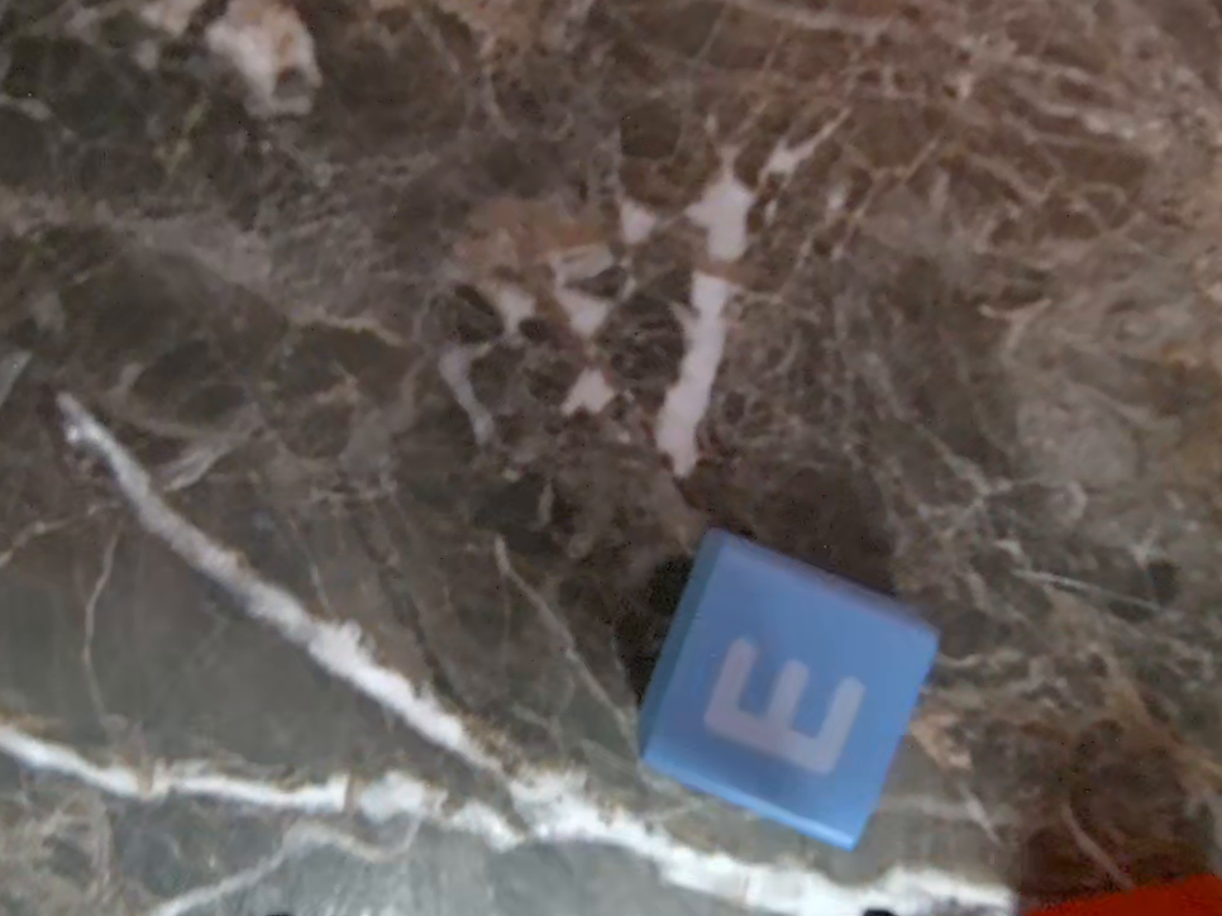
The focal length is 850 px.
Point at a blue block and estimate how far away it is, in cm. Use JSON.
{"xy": [792, 666], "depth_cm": 10.8}
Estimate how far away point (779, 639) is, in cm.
10.8
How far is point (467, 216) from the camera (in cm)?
12.1
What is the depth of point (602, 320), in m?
0.12
